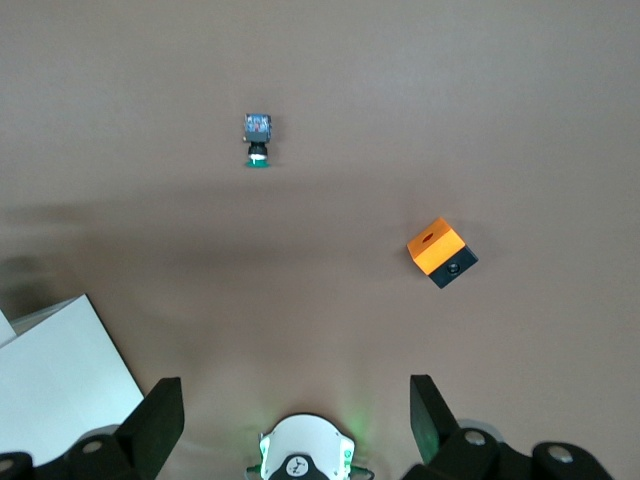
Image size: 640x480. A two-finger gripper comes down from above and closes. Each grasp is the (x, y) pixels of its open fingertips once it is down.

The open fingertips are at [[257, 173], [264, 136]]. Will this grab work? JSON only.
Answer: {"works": false, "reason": "finger_hits_object"}

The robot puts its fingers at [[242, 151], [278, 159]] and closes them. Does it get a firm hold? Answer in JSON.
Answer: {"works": true}

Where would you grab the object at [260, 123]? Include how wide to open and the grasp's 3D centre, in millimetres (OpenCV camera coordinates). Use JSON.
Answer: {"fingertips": [[242, 139], [278, 141]], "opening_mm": 57, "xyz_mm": [-96, -156, 599]}

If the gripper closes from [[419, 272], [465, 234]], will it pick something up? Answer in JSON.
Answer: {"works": true}

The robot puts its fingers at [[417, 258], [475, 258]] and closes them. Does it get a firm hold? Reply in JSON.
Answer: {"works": false, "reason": "finger_hits_object"}

